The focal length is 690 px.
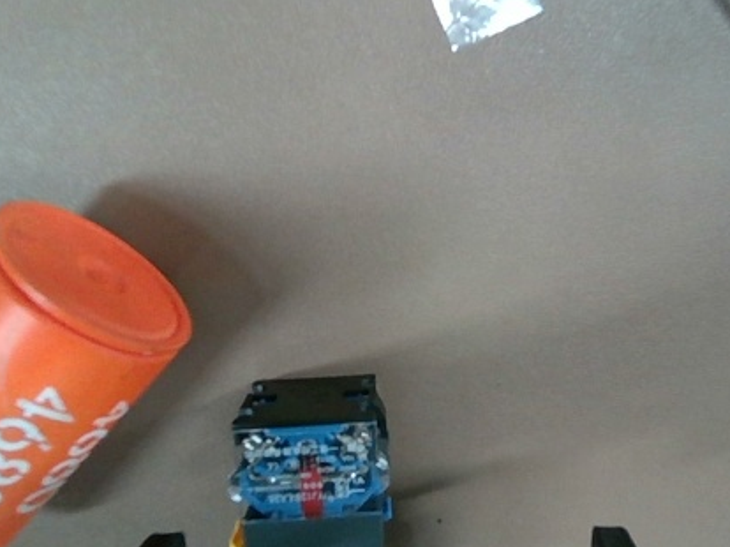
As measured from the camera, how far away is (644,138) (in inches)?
6.49

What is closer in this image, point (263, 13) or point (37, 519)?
point (263, 13)

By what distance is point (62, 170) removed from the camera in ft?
0.55

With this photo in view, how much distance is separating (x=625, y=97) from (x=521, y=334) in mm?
65

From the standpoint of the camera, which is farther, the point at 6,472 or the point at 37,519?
the point at 37,519

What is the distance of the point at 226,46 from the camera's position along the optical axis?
0.16 metres

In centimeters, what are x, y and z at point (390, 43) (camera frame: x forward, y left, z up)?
(16.1, -0.6, 5.4)

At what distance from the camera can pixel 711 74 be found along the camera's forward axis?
161mm

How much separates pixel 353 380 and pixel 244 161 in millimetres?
61

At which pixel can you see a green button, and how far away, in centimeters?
[312,535], 16.1 centimeters

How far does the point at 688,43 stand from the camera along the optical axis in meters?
0.16

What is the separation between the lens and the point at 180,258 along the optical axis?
17.4 cm

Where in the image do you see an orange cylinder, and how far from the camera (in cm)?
(0,403), 13.6 cm

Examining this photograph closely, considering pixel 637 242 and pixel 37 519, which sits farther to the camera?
pixel 37 519

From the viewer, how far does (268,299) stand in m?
0.18

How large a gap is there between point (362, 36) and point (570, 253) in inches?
2.91

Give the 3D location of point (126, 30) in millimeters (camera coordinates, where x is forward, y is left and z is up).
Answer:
(161, 53, 55)

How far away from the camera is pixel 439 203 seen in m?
0.17

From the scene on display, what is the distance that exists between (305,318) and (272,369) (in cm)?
1.7
